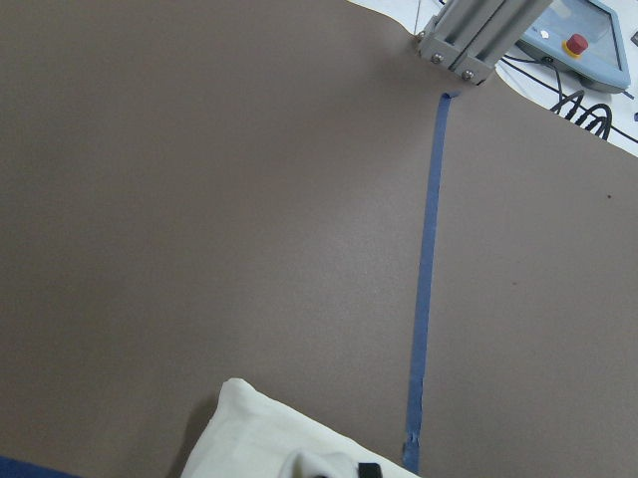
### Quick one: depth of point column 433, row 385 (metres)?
~0.276 m

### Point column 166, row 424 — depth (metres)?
~0.214 m

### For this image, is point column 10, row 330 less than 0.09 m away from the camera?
no

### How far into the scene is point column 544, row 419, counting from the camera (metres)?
~0.296 m

